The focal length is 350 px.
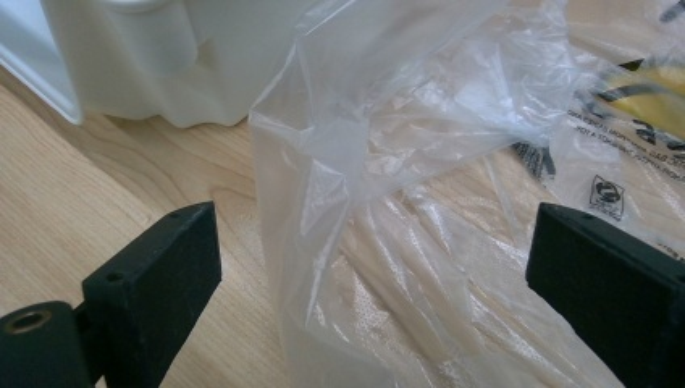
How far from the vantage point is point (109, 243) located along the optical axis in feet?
0.44

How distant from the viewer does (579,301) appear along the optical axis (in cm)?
7.8

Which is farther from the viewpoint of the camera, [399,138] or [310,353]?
[399,138]

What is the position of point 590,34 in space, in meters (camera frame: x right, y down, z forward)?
(0.147, -0.094, 0.205)

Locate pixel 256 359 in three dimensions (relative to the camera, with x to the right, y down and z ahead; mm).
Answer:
(-29, 57, 119)

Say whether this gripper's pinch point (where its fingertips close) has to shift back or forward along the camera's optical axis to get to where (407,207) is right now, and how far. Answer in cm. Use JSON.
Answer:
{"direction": "forward", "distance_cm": 3.5}

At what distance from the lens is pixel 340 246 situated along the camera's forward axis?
138 mm

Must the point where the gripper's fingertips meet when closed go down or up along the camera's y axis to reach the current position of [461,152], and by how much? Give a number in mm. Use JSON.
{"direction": "up", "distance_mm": 25}

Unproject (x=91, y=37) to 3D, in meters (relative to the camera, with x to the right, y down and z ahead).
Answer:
(-0.070, -0.043, 0.097)

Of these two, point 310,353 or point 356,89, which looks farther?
point 356,89

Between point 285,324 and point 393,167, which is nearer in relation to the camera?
point 285,324

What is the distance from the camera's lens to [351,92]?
142mm

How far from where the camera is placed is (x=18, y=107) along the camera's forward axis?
0.508 ft

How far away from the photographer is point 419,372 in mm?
121

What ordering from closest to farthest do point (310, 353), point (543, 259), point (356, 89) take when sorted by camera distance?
point (543, 259), point (310, 353), point (356, 89)

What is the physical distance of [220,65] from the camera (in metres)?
0.12

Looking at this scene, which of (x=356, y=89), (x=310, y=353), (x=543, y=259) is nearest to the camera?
(x=543, y=259)

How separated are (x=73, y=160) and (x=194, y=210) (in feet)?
0.33

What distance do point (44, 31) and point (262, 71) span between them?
118 mm

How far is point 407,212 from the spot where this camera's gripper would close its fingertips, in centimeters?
3.9

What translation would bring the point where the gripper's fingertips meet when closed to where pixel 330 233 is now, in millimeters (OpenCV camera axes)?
(-13, 9, 25)

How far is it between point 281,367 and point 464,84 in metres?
0.15

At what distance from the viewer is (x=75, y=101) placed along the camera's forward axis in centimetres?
12.1

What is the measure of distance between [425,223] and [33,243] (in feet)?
0.49

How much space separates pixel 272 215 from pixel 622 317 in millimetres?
111

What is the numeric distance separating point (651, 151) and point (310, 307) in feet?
0.60

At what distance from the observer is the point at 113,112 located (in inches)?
5.45
